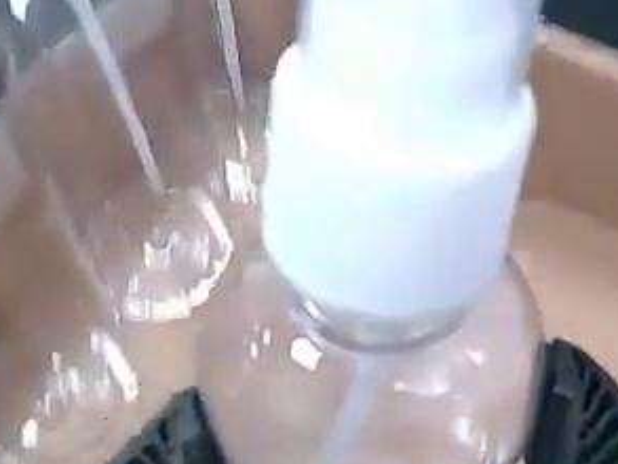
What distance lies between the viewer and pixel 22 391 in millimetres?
235

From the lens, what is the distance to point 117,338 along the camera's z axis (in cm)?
24.5

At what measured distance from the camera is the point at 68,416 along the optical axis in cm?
23.4

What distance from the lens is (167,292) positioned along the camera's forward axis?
0.817ft
